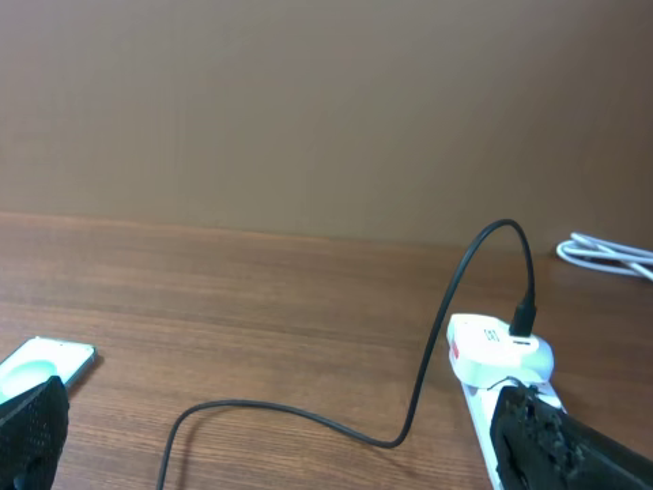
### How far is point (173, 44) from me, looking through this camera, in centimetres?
54.0

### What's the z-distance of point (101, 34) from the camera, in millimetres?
535

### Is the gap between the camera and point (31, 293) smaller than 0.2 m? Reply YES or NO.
NO.

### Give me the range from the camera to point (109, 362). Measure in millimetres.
365

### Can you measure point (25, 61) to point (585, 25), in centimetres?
69.8

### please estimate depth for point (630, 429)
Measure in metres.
0.362

